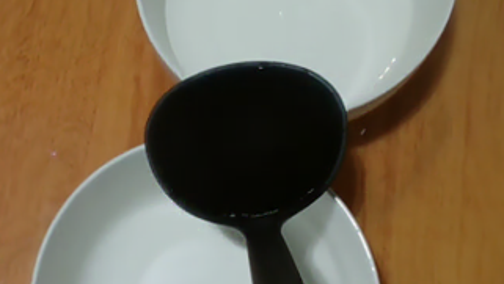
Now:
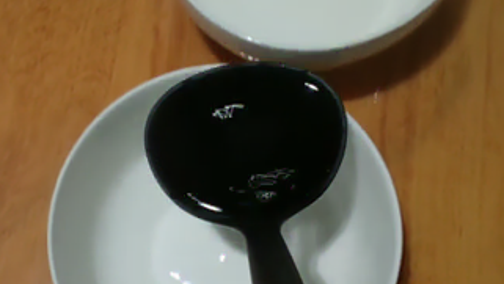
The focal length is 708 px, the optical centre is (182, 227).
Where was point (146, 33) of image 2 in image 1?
[127, 84]
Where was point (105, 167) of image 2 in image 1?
[87, 232]
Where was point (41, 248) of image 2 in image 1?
out of view
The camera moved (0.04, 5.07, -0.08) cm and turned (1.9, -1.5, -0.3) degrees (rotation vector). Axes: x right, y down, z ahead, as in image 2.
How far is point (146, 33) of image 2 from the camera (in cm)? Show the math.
In image 1: (127, 84)
Lens distortion: small
With the camera's turn undone = (127, 84) rotated by (-1.9, 1.5, 0.3) degrees = (147, 108)
Shift in y = 108 - 33 = 75 px
Pixels from centre = 108 - 227 = -119 px
Depth = (focal length * move down - pixels from centre * move ahead) / shift = (708 * 5.07 - (-119) * (-0.08)) / 75 = (3589.56 - 9.52) / 75 = 3580.04 / 75 = 47.7 cm
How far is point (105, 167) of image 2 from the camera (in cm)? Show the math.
In image 1: (87, 232)
Lens distortion: small
With the camera's turn undone = (87, 232) rotated by (-1.9, 1.5, 0.3) degrees = (106, 255)
Shift in y = 255 - 167 = 88 px
Pixels from centre = 255 - 227 = 28 px
Depth = (focal length * move down - pixels from centre * move ahead) / shift = (708 * 5.07 - 28 * (-0.08)) / 88 = (3589.56 - (-2.24)) / 88 = 3591.8 / 88 = 40.8 cm
